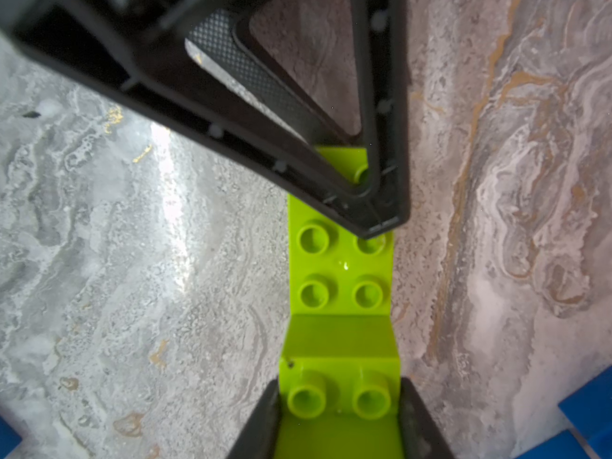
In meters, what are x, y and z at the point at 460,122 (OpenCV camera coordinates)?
(0.061, -0.039, 0.117)

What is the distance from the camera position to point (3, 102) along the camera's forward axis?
133mm

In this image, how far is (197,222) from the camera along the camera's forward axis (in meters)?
0.139

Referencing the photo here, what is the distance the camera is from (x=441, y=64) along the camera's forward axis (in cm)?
11.3

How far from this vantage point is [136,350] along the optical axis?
158 millimetres

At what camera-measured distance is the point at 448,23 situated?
0.357 ft

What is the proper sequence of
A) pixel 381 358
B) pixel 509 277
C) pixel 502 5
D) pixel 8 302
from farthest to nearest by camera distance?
pixel 8 302
pixel 509 277
pixel 502 5
pixel 381 358

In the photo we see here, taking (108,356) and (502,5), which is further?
(108,356)

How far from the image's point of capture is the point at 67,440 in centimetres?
17.6

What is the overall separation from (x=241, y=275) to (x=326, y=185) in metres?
0.081

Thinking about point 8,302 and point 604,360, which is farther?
point 8,302

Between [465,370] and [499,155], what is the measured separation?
93mm

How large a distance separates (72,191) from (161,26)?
11.3 centimetres

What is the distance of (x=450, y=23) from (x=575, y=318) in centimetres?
13.0

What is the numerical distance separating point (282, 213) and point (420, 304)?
2.82 inches

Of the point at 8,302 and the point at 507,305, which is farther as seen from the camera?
the point at 8,302

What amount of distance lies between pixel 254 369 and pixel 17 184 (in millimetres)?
124

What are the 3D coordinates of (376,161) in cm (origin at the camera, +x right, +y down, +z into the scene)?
(1.6, -1.4, 7.0)

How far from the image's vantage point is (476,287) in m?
0.134

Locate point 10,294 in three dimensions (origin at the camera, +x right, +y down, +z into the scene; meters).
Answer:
(-0.132, 0.027, 0.157)

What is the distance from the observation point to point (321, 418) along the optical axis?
8.4 centimetres

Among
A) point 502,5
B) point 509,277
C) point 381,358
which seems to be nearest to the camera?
point 381,358

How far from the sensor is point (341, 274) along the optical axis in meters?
0.097
